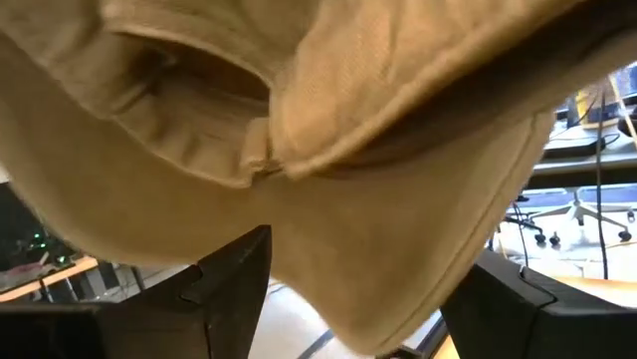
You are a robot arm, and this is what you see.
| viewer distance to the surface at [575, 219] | 91in |
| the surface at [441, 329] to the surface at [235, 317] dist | 22in |
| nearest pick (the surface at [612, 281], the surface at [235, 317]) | the surface at [235, 317] |
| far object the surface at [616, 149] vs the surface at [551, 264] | the surface at [551, 264] |
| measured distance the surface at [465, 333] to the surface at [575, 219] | 114in |
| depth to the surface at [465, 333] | 3in |
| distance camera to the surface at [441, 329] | 21in |
